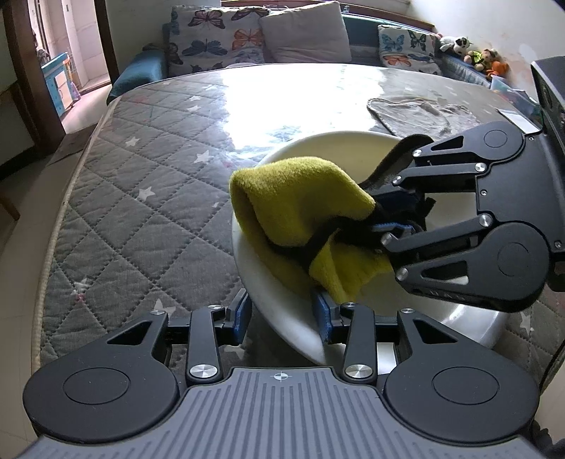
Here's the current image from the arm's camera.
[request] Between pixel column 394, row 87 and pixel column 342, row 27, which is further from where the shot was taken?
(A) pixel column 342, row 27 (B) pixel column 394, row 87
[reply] (A) pixel column 342, row 27
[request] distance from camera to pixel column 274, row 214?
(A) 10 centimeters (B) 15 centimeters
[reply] (B) 15 centimeters
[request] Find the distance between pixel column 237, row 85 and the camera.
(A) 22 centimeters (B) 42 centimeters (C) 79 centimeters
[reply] (B) 42 centimeters
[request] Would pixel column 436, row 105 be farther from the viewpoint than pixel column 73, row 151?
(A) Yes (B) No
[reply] (B) No
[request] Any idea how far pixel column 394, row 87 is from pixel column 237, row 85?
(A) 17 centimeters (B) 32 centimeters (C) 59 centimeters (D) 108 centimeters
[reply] (B) 32 centimeters
